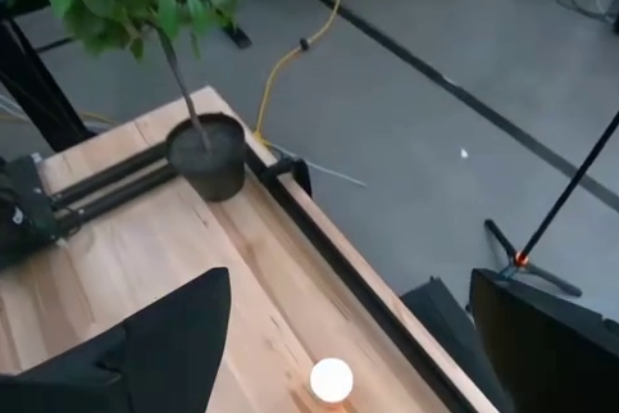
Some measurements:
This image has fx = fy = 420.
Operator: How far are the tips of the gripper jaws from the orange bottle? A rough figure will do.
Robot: Roughly 37 cm.
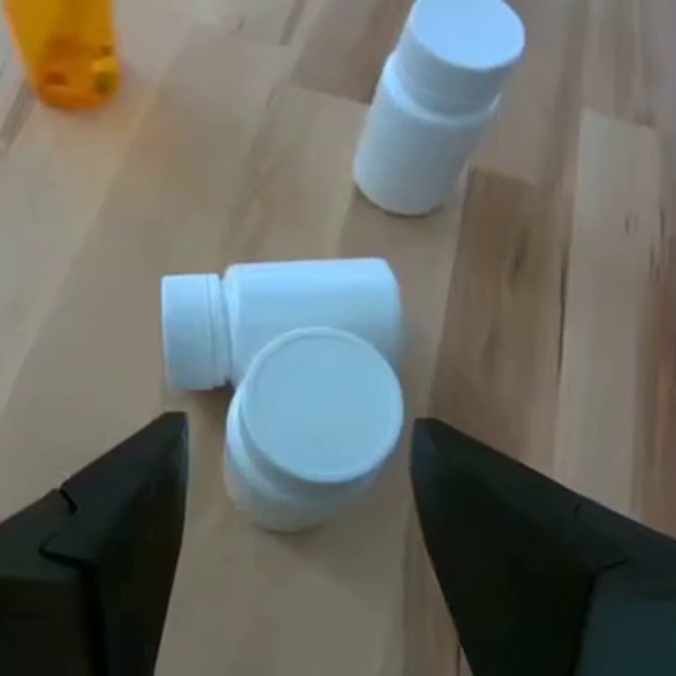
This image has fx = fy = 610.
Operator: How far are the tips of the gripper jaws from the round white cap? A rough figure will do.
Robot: Roughly 2 cm.
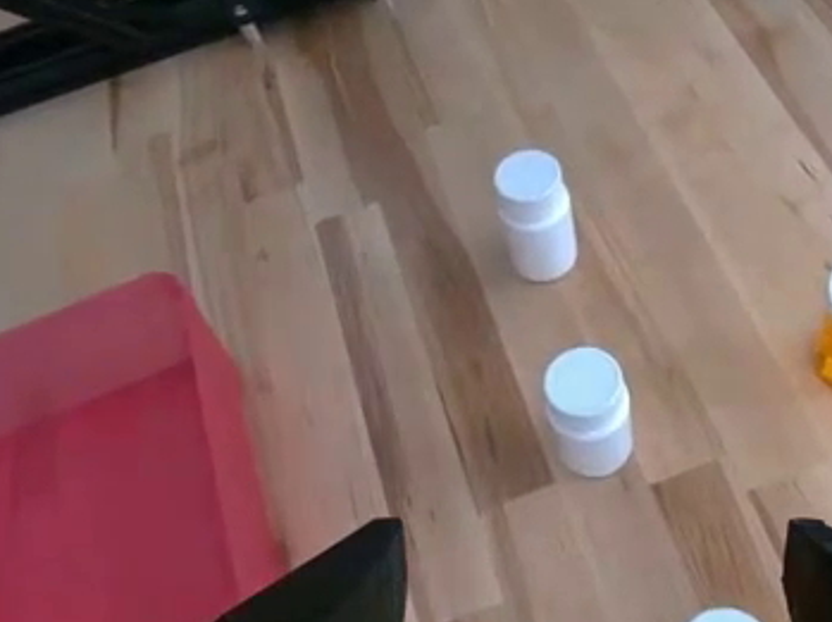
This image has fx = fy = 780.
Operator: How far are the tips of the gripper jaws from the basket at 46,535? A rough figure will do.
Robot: Roughly 43 cm.
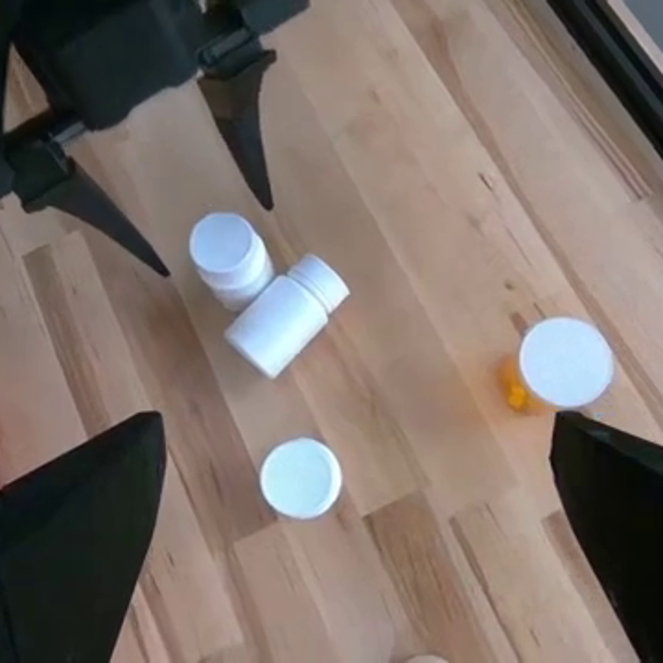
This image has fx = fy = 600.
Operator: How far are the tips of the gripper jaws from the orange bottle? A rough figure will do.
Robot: Roughly 21 cm.
